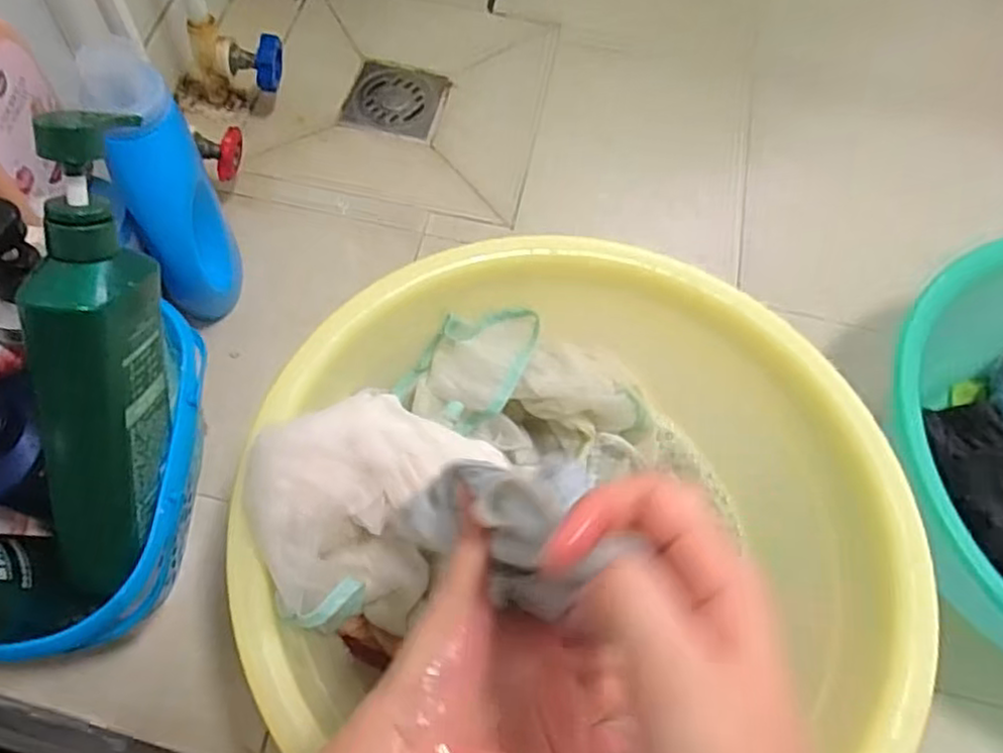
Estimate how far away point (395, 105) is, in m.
0.786
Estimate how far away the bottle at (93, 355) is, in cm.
39.7
